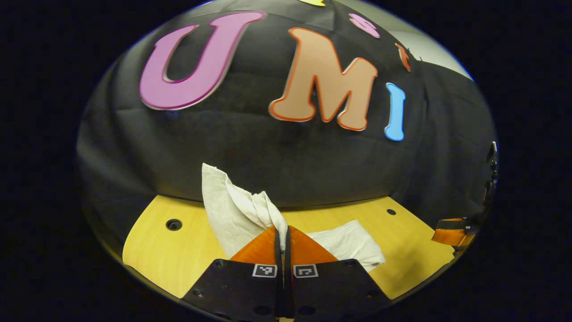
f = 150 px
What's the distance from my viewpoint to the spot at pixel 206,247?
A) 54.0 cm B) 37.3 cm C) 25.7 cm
C) 25.7 cm
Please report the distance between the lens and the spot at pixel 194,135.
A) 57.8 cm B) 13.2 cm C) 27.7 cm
C) 27.7 cm
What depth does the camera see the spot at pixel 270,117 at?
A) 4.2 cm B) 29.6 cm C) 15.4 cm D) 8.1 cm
B) 29.6 cm
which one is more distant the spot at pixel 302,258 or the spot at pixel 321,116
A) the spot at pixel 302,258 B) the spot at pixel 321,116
B) the spot at pixel 321,116
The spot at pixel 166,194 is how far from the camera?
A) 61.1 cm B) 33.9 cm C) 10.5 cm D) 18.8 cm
B) 33.9 cm
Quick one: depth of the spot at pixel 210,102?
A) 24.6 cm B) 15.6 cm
A) 24.6 cm
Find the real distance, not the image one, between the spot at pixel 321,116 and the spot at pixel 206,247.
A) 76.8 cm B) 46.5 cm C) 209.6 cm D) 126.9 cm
B) 46.5 cm
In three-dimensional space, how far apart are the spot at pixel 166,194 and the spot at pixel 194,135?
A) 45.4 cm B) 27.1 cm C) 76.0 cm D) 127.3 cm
B) 27.1 cm
